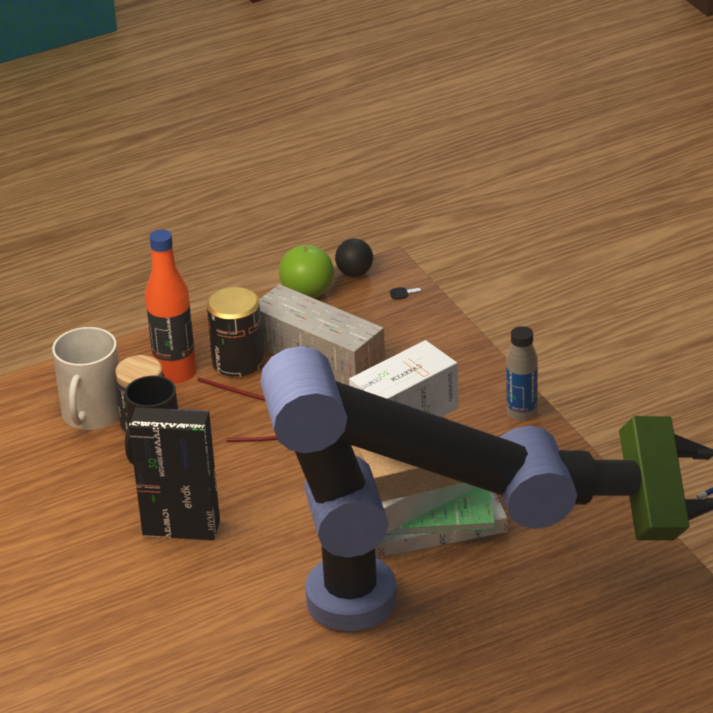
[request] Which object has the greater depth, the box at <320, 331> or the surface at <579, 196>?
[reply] The surface at <579, 196>.
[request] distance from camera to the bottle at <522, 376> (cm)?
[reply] 330cm.
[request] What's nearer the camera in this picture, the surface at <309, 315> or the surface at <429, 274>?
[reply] The surface at <309, 315>.
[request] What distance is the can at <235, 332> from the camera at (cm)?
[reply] 340cm.
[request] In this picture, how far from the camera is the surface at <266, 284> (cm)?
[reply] 482cm.
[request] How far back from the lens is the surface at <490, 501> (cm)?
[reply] 316cm.
